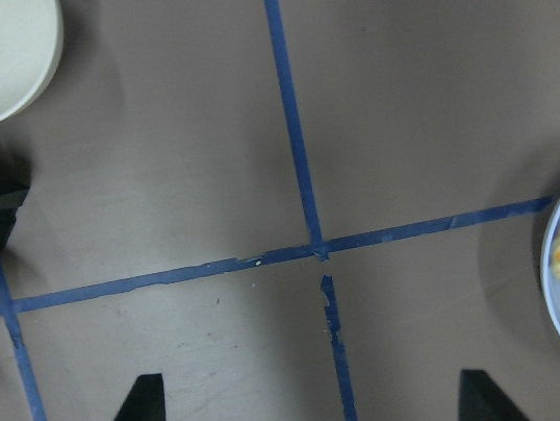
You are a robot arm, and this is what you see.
Query: Please determine how far apart the surface at (415, 276) and the surface at (102, 94) are.
(1) 27 centimeters
(2) 7 centimeters
(3) 14 centimeters
(4) 51 centimeters
Result: (1)
Query: Measure how far the surface at (53, 90) and the surface at (205, 398) are from each other.
(1) 47 centimeters
(2) 26 centimeters
Result: (2)
Query: What is the distance between the camera and the surface at (53, 90)?
(1) 49 centimeters
(2) 34 centimeters
Result: (2)
Query: Depth of the surface at (242, 304) from the viewer?
(1) 67 centimeters
(2) 122 centimeters
(3) 20 centimeters
(4) 37 centimeters
Result: (4)
